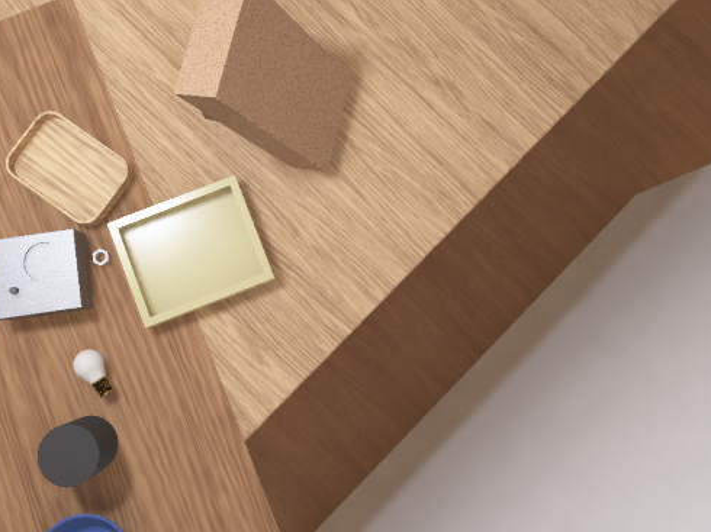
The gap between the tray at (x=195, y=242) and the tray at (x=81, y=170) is 1.4 cm.
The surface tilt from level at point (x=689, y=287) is 90 deg.
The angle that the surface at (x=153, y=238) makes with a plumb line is 90 deg.
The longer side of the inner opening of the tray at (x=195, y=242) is 12.6 cm.
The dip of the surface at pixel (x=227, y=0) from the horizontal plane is 29 deg.
